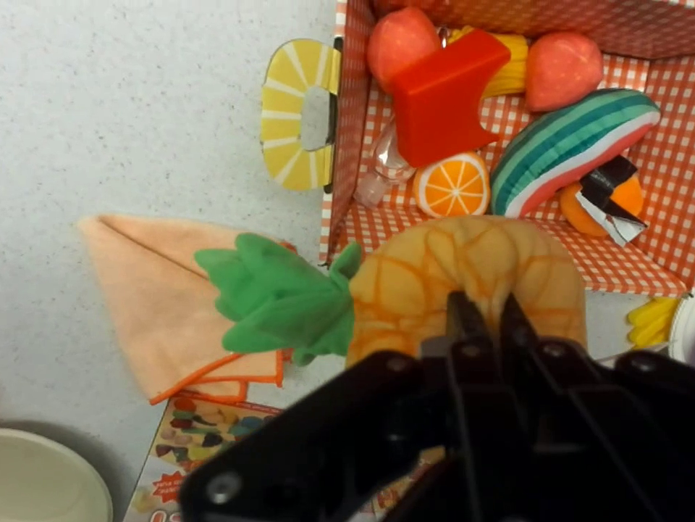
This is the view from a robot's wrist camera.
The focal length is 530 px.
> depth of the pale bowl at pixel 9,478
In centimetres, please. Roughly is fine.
47cm
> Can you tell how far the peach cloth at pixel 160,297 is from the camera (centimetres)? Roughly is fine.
40cm
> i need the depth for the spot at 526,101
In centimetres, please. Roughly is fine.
37cm
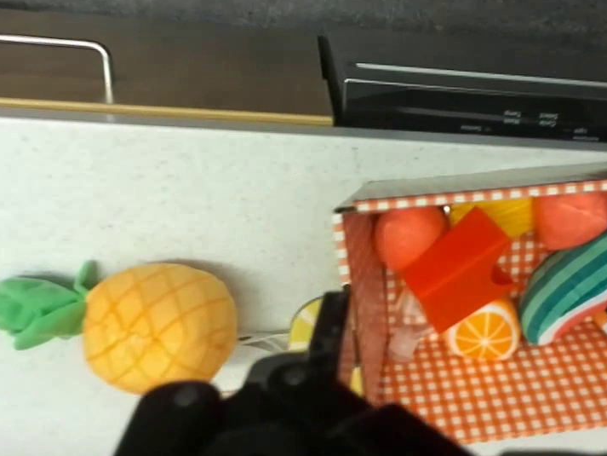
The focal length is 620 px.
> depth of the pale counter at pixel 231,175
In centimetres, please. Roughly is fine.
43cm
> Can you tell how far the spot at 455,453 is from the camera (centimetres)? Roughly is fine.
9cm
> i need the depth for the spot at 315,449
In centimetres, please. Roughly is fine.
10cm
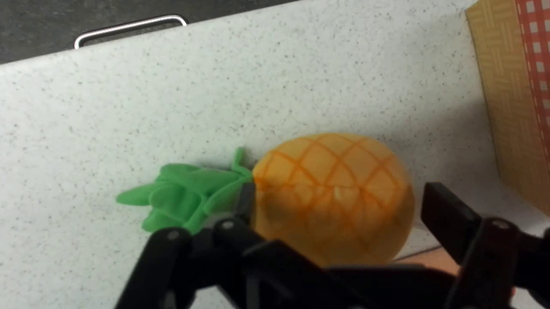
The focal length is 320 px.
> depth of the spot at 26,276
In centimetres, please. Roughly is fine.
21cm
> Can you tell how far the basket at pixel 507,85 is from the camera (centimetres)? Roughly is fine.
21cm
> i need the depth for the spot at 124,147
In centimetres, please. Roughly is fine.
21cm
